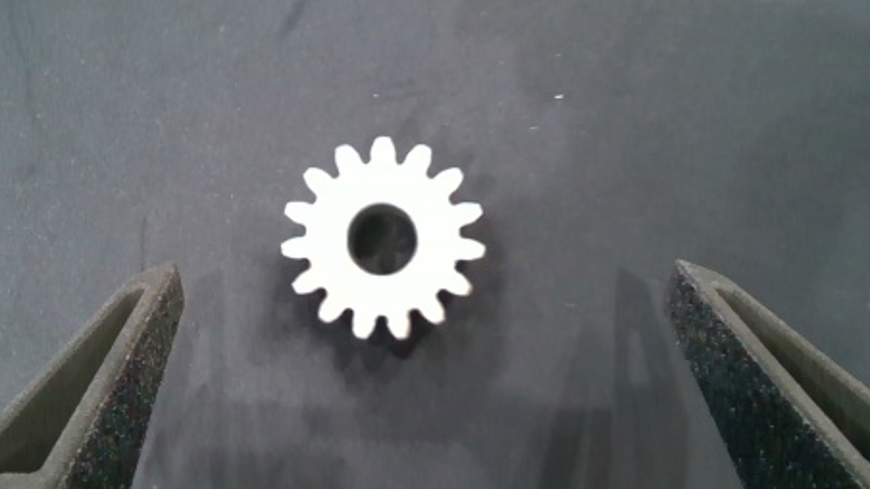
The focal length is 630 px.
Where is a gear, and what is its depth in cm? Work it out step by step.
Location: (378, 185)
Opposite edges: (383, 137), (383, 316)
Size in pixels = 316 − 137 = 179 px
Real size ≈ 3.7 cm
Distance from the camera = focal length × real size ÷ size in pixels = 630 × 3.7 ÷ 179 = 13.0 cm
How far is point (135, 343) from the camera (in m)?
0.100
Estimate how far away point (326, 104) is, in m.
0.154
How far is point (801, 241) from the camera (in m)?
0.150
